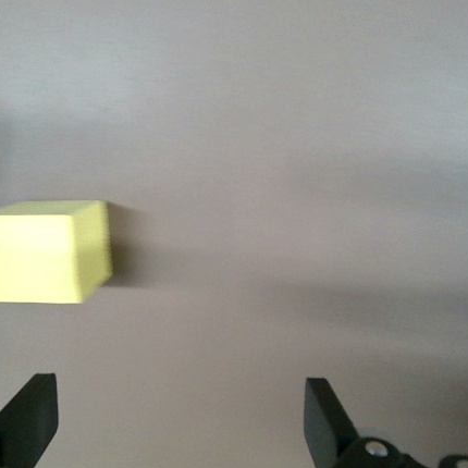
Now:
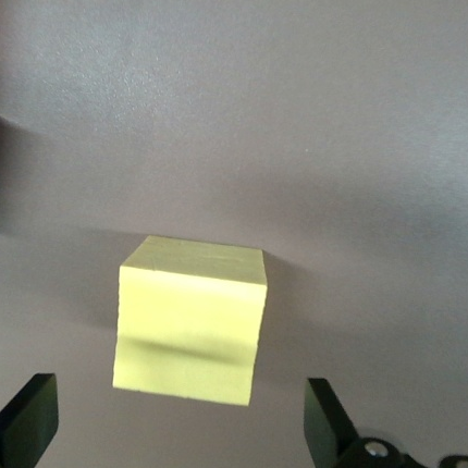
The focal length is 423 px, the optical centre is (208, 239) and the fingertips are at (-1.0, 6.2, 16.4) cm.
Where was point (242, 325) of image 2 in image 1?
[61, 244]
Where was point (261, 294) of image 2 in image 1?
[70, 221]
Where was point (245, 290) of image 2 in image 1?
[58, 219]
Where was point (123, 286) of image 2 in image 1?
out of view
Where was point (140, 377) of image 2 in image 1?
[6, 292]
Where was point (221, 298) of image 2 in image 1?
[43, 227]
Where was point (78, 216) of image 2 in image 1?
out of view
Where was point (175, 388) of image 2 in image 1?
[29, 296]
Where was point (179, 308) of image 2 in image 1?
[19, 238]
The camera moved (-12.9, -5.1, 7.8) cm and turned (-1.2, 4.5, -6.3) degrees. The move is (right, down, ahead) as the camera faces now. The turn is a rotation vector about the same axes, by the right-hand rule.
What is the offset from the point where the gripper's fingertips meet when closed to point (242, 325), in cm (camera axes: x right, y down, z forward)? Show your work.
Same point in image 1: (61, 244)
Lens distortion: small
With the camera's turn undone = (61, 244) rotated by (1.2, -4.5, 6.3) degrees = (23, 217)
Parallax in x = 23 − 242 = -219 px
Pixels from centre = 23 − 208 = -185 px
Depth = (focal length × move right − pixels from centre × move ahead) ÷ parallax = (423 × (-12.9) − (-185) × 7.8) ÷ (-219) = (-5456.7 − (-1443)) ÷ (-219) = -4013.7 ÷ (-219) = 18.3 cm
Right of the camera = (x − centre x) × depth ÷ focal length = (242 − 208) × 18.3 ÷ 423 = 1.5 cm
Down from the camera = (y − centre y) × depth ÷ focal length = (325 − 239) × 18.3 ÷ 423 = 3.7 cm
Offset = (right, down, depth) − fingertips = (1.5, 3.7, 18.3) − (-1.0, 6.2, 16.4) = (2.5, -2.5, 1.9) cm
Between the fingers? no
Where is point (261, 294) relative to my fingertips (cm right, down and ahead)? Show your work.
Same point in image 1: (70, 221)
Lens distortion: small
With the camera's turn undone = (70, 221) rotated by (1.2, -4.5, 6.3) degrees = (35, 194)
Parallax in x = 35 − 261 = -226 px
Pixels from centre = 35 − 208 = -173 px
Depth = (focal length × move right − pixels from centre × move ahead) ÷ parallax = (423 × (-12.9) − (-173) × 7.8) ÷ (-226) = (-5456.7 − (-1349.4)) ÷ (-226) = -4107.3 ÷ (-226) = 18.2 cm
Right of the camera = (x − centre x) × depth ÷ focal length = (261 − 208) × 18.2 ÷ 423 = 2.3 cm
Down from the camera = (y − centre y) × depth ÷ focal length = (294 − 239) × 18.2 ÷ 423 = 2.4 cm
Offset = (right, down, depth) − fingertips = (2.3, 2.4, 18.2) − (-1.0, 6.2, 16.4) = (3.3, -3.8, 1.8) cm
Between the fingers? no
